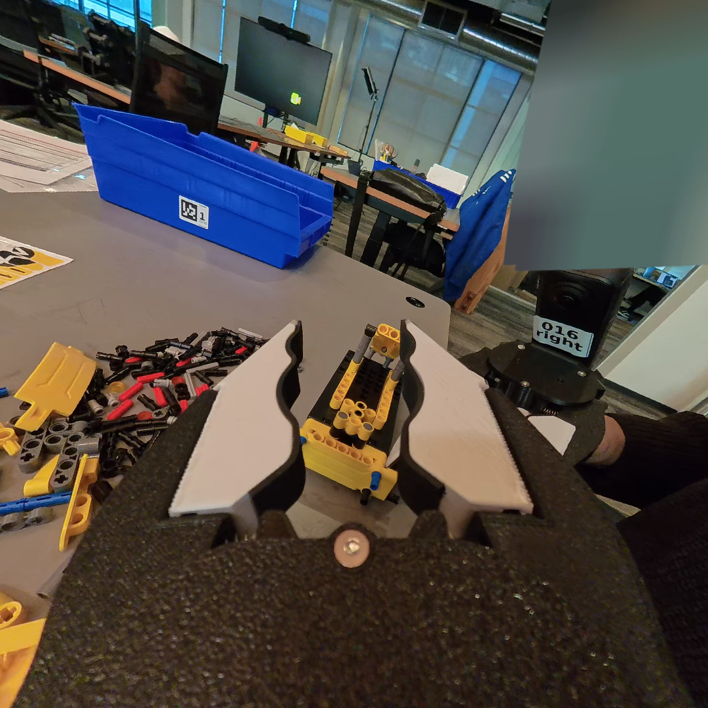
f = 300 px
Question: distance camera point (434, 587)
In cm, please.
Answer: 4.7 cm

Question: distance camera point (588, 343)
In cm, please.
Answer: 21.1 cm

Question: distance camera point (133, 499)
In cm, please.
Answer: 6.3 cm

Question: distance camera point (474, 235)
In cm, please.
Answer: 174.4 cm

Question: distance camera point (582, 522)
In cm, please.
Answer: 6.0 cm

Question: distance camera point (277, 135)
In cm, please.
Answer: 334.4 cm

